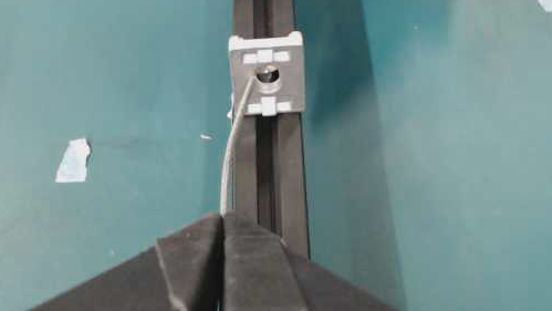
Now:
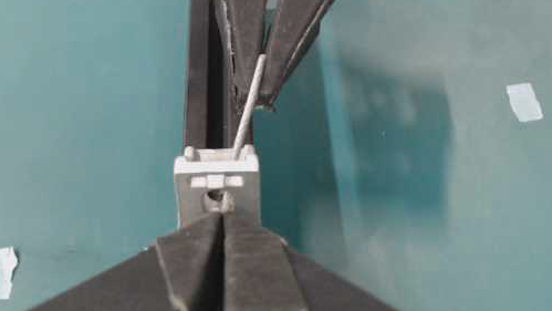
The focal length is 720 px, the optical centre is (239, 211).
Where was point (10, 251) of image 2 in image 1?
[83, 142]
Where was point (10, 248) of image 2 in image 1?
[83, 139]
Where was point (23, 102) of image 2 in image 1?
[82, 12]
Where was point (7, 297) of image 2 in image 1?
[83, 180]
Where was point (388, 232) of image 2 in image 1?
[423, 114]
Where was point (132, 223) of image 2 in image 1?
[189, 113]
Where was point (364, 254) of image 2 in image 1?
[401, 132]
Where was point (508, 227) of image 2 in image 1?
[534, 105]
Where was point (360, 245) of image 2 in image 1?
[397, 125]
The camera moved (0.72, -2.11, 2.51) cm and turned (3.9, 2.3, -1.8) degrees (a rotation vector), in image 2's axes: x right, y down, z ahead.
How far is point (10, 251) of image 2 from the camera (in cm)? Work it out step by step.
Same point in image 1: (83, 142)
Lens distortion: small
Corrected for the turn = (83, 142) rotated by (-3.9, -2.3, 1.8) degrees = (55, 185)
Parallax in y = 185 − 251 = -66 px
Pixels from centre = 185 − 211 = -26 px
Depth = (focal length × move down − pixels from centre × move ahead) / parallax = (720 × (-2.11) − (-26) × 2.51) / (-66) = (-1519.2 − (-65.26)) / (-66) = -1453.94 / (-66) = 22.0 cm
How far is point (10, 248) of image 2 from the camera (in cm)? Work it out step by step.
Same point in image 1: (83, 139)
Lens distortion: small
Corrected for the turn = (83, 139) rotated by (-3.9, -2.3, 1.8) degrees = (55, 182)
Parallax in y = 182 − 248 = -66 px
Pixels from centre = 182 − 211 = -29 px
Depth = (focal length × move down − pixels from centre × move ahead) / parallax = (720 × (-2.11) − (-29) × 2.51) / (-66) = (-1519.2 − (-72.79)) / (-66) = -1446.41 / (-66) = 21.9 cm
